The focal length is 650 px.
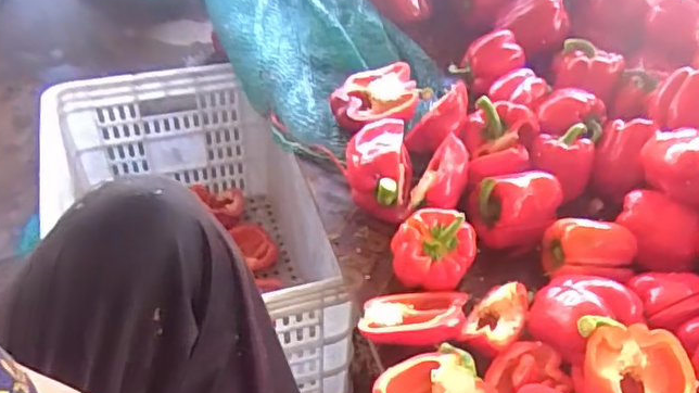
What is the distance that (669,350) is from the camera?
0.514 metres

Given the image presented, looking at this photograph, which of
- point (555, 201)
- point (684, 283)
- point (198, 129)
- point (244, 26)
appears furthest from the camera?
point (198, 129)

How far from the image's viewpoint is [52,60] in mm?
1549

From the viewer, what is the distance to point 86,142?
3.562ft

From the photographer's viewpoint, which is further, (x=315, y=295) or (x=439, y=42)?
(x=439, y=42)

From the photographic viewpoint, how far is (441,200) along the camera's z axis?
67.2cm

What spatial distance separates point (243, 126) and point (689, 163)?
2.513ft

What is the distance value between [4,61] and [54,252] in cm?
128.0

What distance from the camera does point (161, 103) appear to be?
43.10 inches

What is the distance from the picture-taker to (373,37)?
0.919 m

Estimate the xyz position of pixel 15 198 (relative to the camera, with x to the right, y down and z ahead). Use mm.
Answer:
(-604, 5, 1218)

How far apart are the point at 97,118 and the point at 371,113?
0.507 metres

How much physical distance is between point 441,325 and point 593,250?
0.195 metres

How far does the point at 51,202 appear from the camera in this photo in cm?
93.5

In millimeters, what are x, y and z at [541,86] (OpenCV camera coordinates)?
(247, -142, 837)

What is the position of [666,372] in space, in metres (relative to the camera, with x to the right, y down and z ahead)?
(0.260, 0.144, 0.512)

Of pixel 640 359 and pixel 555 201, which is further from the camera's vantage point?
pixel 555 201

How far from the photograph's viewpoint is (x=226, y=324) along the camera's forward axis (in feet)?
1.468

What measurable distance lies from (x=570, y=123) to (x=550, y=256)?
200mm

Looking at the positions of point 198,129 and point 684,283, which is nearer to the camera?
point 684,283

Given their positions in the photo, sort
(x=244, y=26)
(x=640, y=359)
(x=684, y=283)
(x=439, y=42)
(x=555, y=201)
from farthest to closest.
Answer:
(x=439, y=42)
(x=244, y=26)
(x=555, y=201)
(x=684, y=283)
(x=640, y=359)

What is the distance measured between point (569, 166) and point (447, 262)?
0.224m

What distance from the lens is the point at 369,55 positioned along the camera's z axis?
3.070ft
